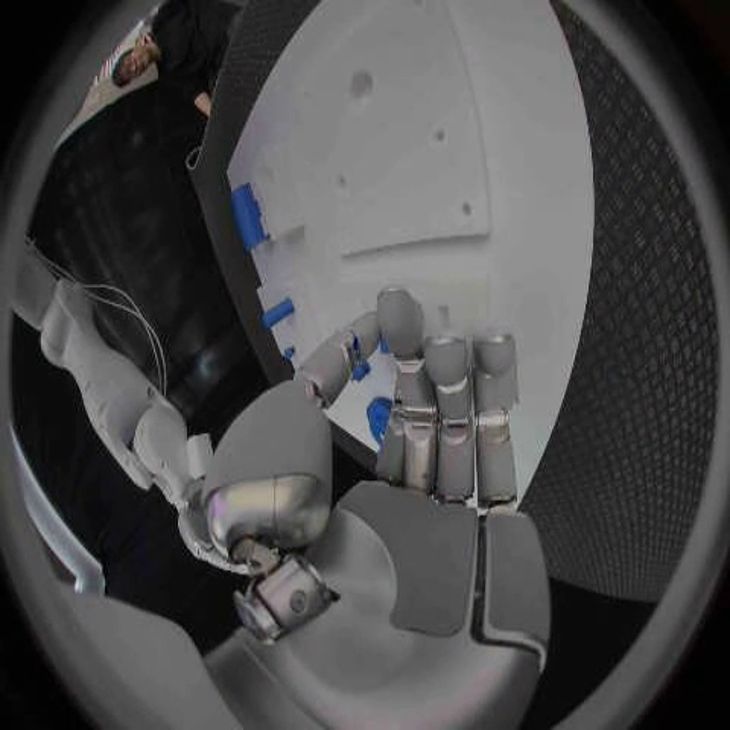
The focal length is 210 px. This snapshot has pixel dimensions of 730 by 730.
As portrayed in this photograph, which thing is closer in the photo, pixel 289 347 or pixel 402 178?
pixel 402 178

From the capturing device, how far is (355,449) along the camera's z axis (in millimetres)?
390

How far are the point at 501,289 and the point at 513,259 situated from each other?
0.049 ft

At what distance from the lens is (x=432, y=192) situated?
88 mm

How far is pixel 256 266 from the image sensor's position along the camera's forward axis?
0.946ft

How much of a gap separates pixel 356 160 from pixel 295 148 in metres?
0.07

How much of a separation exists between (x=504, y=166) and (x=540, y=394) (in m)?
0.10

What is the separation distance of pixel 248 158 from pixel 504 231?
0.26m

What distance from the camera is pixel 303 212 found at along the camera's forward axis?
0.16 m

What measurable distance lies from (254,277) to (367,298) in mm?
277

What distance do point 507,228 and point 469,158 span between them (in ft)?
0.10

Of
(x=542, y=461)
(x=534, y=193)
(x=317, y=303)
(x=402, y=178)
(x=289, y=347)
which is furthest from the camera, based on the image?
(x=289, y=347)

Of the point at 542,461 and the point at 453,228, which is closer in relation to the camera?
the point at 453,228

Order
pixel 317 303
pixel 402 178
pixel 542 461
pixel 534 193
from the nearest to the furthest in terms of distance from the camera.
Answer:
pixel 534 193 < pixel 402 178 < pixel 542 461 < pixel 317 303

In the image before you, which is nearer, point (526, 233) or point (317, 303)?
point (526, 233)

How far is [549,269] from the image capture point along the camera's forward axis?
73 millimetres

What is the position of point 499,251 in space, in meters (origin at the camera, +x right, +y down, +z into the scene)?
(0.065, -0.045, 0.086)

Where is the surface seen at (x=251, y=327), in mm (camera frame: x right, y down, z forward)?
(-324, -77, 511)

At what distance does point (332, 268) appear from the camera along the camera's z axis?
17.2cm

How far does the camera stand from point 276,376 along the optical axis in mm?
569

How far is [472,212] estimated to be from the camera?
8.2 cm

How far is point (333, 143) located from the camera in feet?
0.35

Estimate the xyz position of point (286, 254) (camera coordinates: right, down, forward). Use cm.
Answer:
(-9.4, -9.8, 21.2)
